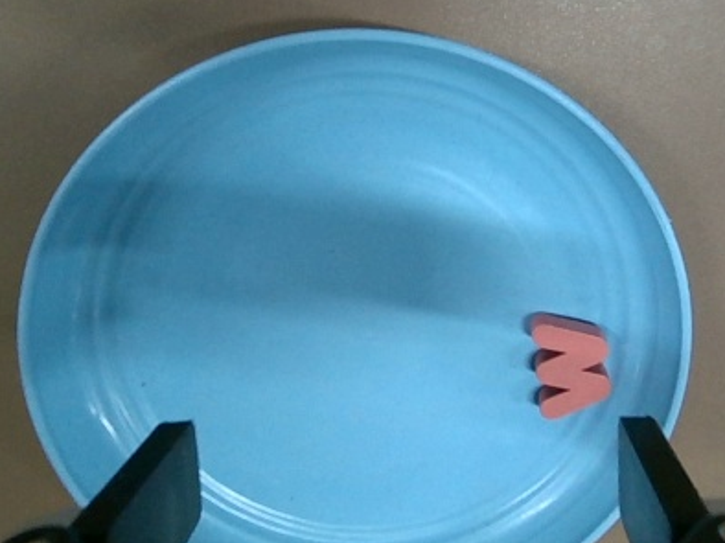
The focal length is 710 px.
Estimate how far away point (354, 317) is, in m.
0.231
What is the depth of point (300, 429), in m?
0.238
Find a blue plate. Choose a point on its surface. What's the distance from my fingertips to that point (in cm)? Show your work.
Where the fingertips would meet: pixel (409, 427), depth ≈ 16.4 cm
Blue plate: pixel (302, 253), depth ≈ 22.4 cm
Forward = object depth − fingertip depth = 22.4 − 16.4 = 6.0 cm
Right of the fingertips ≈ -3.7 cm
Down from the fingertips ≈ -3.3 cm
Straight-line distance = √(forward² + right² + down²) = √(6.0² + (-3.7)² + (-3.3)²) = 7.8 cm
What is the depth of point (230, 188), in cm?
21.6
